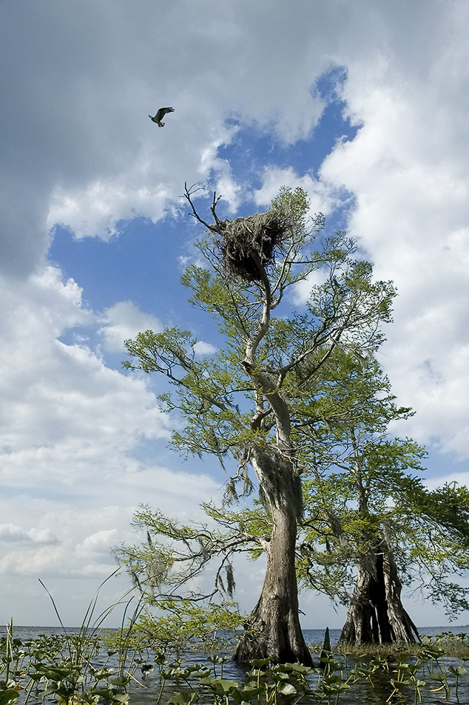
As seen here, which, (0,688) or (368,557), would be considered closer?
(0,688)

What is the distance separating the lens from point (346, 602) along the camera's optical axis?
49.6 ft

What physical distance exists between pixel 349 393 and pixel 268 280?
436 centimetres

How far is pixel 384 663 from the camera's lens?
294 inches

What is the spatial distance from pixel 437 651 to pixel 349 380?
32.4 ft

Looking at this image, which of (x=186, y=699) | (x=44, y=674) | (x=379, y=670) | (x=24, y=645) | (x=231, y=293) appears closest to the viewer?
(x=186, y=699)

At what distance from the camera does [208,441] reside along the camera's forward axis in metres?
14.5

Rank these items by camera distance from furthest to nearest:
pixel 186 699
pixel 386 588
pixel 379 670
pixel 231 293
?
pixel 386 588, pixel 231 293, pixel 379 670, pixel 186 699

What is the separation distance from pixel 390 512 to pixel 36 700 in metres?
13.1

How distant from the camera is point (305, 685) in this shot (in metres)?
4.80

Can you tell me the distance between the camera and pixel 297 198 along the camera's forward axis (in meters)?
15.1

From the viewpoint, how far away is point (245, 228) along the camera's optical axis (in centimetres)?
1445

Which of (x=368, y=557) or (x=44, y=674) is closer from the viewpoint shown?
(x=44, y=674)

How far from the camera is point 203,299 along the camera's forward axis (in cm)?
1589

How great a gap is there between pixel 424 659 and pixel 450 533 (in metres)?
9.15

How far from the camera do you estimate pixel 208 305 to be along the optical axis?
16031 mm

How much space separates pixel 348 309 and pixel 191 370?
16.9 feet

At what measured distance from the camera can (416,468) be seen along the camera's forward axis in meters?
18.0

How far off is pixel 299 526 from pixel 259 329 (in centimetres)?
611

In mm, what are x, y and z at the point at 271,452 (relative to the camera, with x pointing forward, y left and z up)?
(13703, -1005, -2751)

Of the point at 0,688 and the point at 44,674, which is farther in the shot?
the point at 44,674

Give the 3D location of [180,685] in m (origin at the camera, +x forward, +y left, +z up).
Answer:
(8.88, 0.97, -5.92)

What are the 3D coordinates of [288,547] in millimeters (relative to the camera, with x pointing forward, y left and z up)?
(13211, -1419, -5158)
